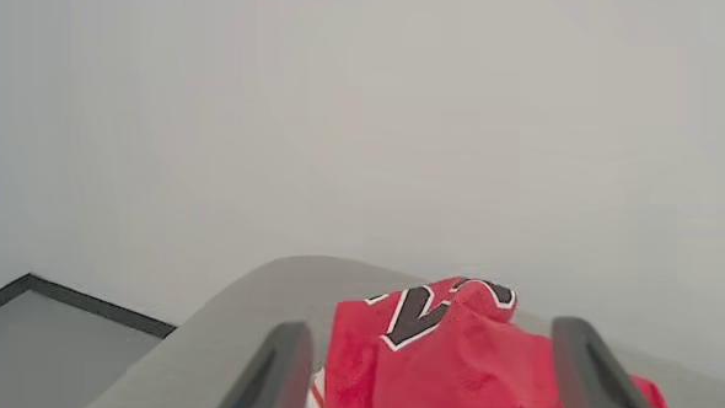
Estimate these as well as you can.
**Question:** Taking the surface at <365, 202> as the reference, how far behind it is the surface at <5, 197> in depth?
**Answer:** 21.9 centimeters

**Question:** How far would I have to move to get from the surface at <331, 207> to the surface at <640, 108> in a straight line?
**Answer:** 38.8 centimeters

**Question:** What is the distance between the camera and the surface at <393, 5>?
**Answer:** 67.2 centimeters

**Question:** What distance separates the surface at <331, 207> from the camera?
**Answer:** 79.1 centimeters

